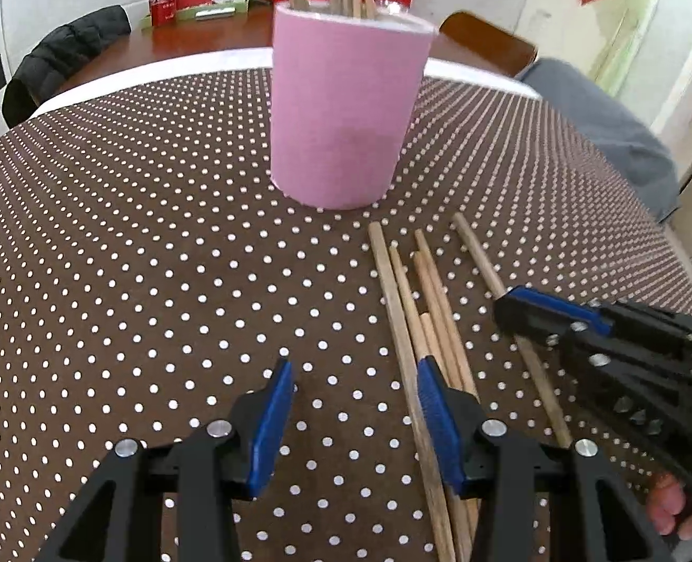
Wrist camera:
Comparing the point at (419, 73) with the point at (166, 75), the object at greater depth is the point at (166, 75).
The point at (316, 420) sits 119mm from the camera.
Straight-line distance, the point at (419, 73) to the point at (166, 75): 326mm.
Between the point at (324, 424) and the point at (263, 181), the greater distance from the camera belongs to the point at (263, 181).
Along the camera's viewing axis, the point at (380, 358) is 138mm out.
